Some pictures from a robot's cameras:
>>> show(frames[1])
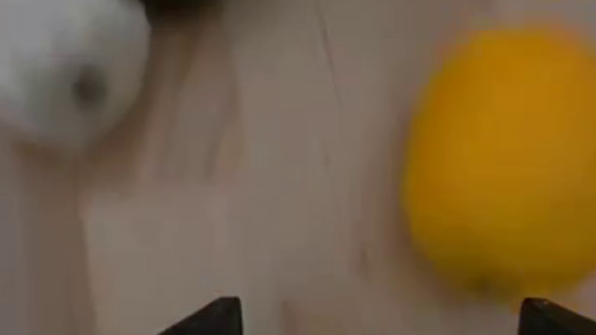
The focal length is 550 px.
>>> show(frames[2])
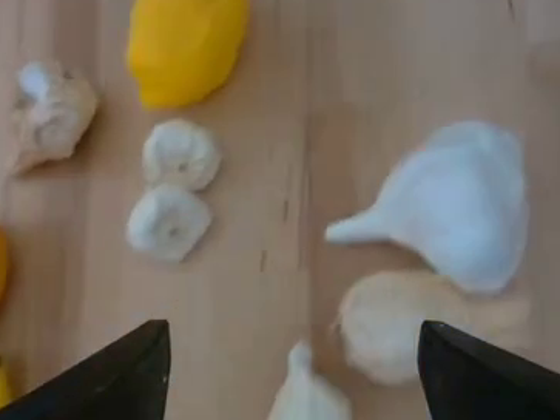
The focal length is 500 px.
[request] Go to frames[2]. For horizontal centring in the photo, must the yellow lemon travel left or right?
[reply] Right
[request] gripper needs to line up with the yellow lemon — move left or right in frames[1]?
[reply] Right
